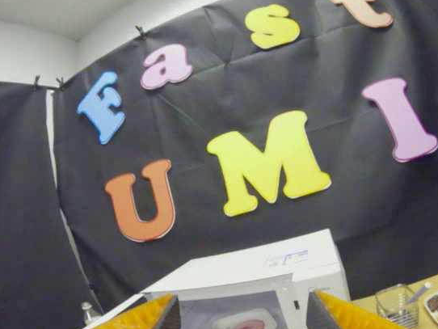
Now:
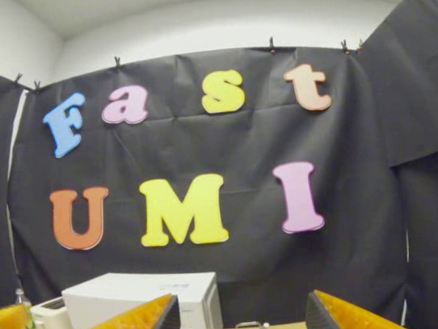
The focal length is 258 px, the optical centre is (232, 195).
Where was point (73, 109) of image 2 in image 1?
[107, 89]
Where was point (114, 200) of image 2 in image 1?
[180, 170]
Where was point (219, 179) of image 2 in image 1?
[301, 115]
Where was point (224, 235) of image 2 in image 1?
[325, 180]
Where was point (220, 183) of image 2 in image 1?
[303, 120]
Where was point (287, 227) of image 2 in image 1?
[398, 155]
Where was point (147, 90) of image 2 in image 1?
[184, 46]
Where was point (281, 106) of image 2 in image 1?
[342, 27]
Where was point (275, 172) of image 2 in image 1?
[366, 94]
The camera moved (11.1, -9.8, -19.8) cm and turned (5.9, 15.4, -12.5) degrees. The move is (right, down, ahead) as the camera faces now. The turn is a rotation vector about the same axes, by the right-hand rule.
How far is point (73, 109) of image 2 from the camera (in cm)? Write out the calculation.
Same point in image 1: (107, 89)
Lens distortion: too large to triangulate
Depth ≈ 106.9 cm
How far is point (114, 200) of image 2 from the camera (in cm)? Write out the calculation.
Same point in image 1: (180, 170)
Lens distortion: too large to triangulate
Depth ≈ 101.4 cm
